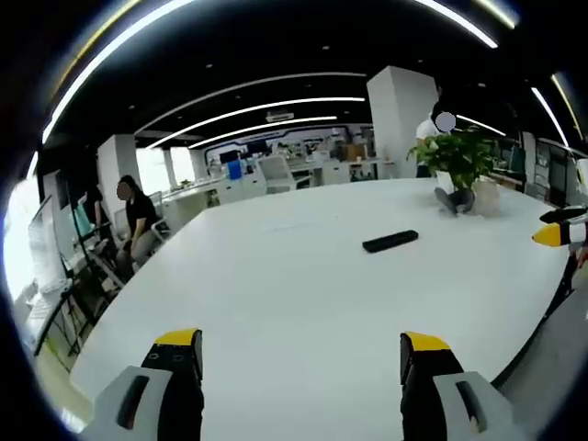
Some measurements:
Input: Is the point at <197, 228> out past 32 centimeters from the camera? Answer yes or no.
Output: yes
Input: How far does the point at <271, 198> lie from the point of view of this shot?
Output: around 104.4 centimeters
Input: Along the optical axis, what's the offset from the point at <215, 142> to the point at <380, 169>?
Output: around -196.2 centimeters
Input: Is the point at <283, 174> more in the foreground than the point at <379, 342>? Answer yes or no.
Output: no
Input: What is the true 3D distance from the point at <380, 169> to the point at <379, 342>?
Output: around 328.4 centimeters
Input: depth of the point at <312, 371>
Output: around 18.4 centimeters
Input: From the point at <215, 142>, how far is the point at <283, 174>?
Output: around 438.9 centimeters
